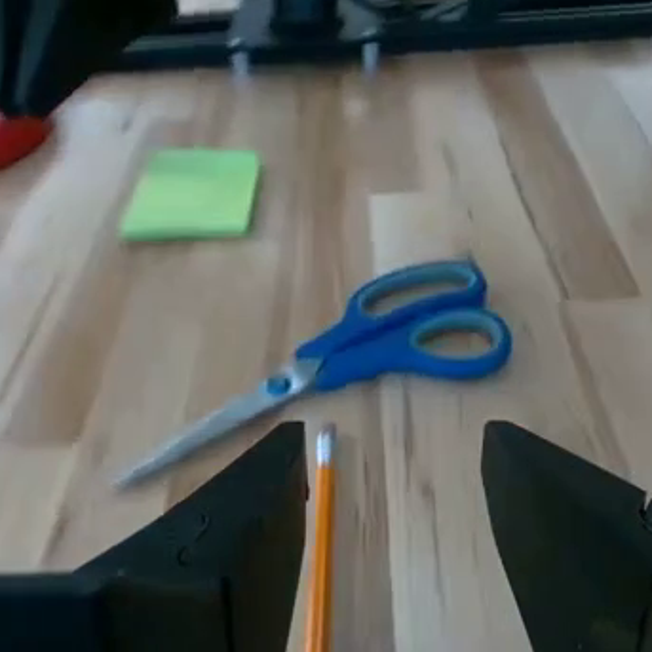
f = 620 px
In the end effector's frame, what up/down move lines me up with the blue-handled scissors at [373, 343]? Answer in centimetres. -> 4.0 cm down
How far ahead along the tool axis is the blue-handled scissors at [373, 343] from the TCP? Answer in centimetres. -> 17.0 cm
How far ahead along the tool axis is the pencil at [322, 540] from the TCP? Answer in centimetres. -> 9.3 cm
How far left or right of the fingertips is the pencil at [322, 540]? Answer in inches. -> 0.8 in left
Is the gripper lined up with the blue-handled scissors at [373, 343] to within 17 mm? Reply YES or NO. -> NO
